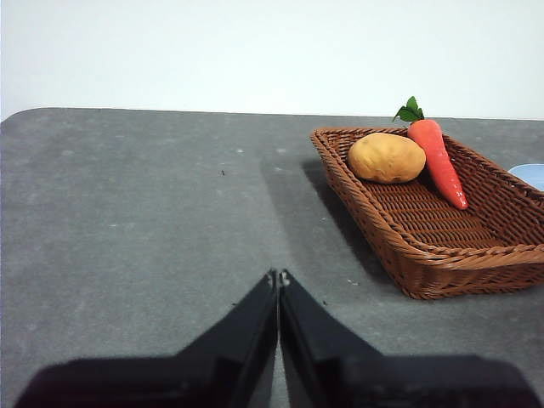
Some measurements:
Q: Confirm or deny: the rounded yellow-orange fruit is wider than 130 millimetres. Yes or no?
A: no
